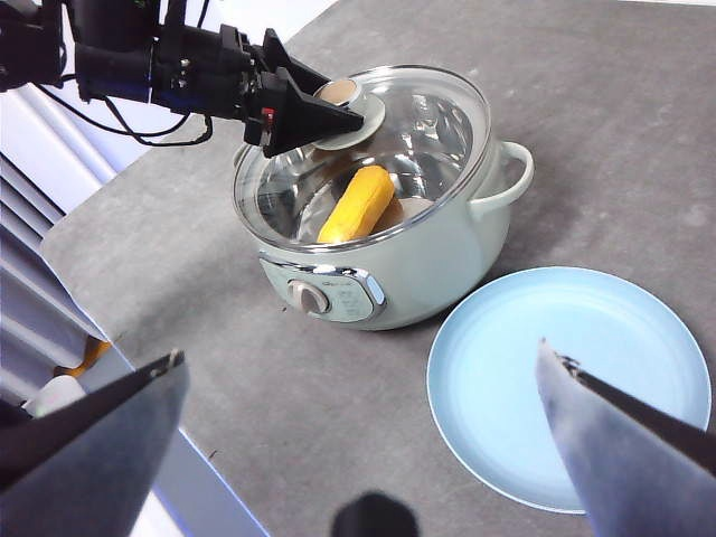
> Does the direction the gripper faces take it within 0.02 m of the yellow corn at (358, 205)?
nope
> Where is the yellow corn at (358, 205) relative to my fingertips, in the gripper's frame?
left by 0.007 m; down by 0.048 m; forward by 0.359 m
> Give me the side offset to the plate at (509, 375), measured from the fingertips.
right by 0.118 m
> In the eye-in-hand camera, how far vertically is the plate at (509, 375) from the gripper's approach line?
down by 0.161 m
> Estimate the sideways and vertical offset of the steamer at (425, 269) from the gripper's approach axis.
right by 0.048 m; down by 0.077 m
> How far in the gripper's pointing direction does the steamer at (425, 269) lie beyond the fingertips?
0.265 m
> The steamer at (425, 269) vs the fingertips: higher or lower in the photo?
higher
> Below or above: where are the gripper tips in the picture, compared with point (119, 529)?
above
